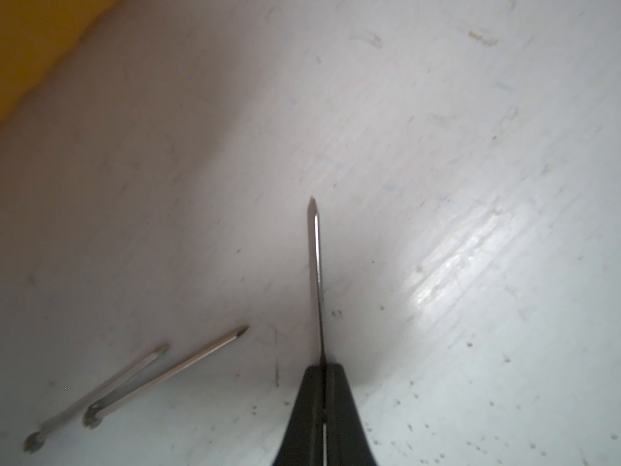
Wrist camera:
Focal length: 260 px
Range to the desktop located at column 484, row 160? ~6.6 centimeters
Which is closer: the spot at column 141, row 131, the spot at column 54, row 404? The spot at column 141, row 131
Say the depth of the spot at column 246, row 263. ~8.0 centimeters
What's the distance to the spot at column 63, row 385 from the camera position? ~9.6 centimeters
